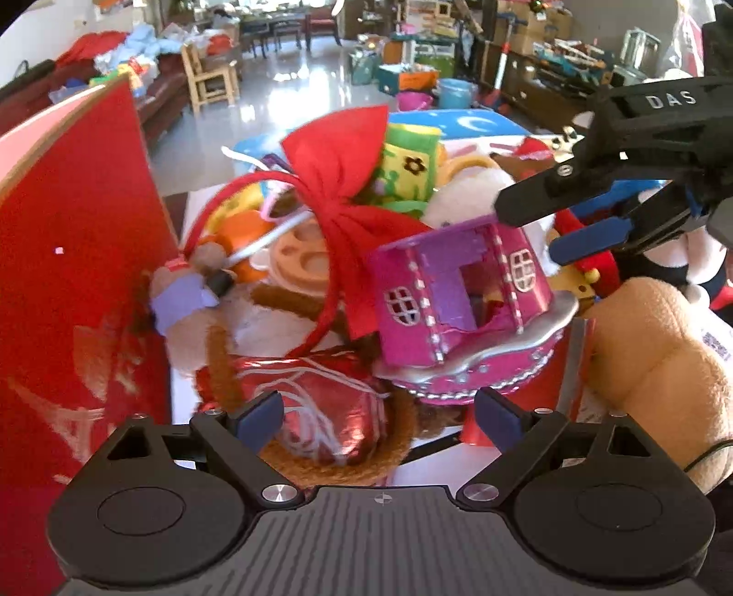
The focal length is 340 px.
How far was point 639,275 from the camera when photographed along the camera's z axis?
226 mm

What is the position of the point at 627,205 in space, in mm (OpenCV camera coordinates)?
(226, -98, 246)

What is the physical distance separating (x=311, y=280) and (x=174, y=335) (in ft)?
0.371

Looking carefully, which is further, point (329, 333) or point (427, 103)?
point (427, 103)

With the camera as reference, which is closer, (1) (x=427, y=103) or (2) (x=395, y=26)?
(1) (x=427, y=103)

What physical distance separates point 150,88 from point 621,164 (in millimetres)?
2246

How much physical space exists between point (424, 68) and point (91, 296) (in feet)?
8.338

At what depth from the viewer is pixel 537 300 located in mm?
161

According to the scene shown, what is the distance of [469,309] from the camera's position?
0.164 metres

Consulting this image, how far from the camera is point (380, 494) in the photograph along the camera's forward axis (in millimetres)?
60

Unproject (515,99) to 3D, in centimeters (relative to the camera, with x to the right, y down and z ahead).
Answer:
(85.7, -135.2, 177.3)

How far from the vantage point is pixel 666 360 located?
0.170 meters

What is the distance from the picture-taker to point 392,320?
16.9 cm

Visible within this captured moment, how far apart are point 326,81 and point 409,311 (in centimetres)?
293.9

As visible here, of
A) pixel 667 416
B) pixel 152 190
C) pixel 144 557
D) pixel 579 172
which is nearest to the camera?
pixel 144 557

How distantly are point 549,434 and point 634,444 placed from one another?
0.025 metres

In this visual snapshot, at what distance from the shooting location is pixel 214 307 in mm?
237

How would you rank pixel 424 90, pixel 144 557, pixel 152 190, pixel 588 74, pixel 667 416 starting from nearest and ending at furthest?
1. pixel 144 557
2. pixel 667 416
3. pixel 152 190
4. pixel 588 74
5. pixel 424 90

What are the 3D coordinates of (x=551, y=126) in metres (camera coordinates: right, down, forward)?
(0.992, -1.072, 1.616)

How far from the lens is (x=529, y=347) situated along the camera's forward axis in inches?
6.12

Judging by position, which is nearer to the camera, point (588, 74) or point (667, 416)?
point (667, 416)

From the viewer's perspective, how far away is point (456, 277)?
0.530ft

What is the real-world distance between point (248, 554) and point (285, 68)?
380.3 centimetres
